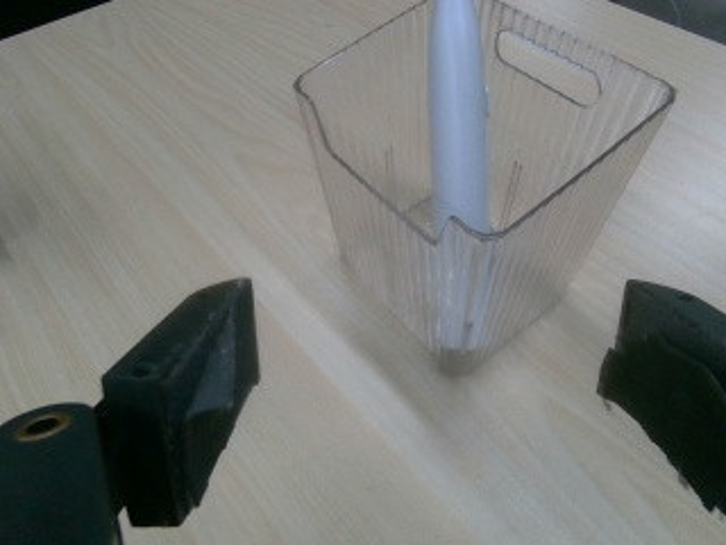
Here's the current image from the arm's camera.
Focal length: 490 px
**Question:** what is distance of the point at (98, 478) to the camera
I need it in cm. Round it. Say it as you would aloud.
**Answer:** Five centimetres.

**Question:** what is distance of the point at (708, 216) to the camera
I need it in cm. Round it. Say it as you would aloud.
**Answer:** Twenty-seven centimetres.

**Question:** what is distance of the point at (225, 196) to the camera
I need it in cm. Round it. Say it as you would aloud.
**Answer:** Thirty-one centimetres.

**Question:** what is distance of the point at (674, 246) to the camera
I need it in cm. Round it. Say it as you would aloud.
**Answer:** Twenty-six centimetres.

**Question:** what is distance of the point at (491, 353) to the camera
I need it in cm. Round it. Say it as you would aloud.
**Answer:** Twenty-two centimetres.

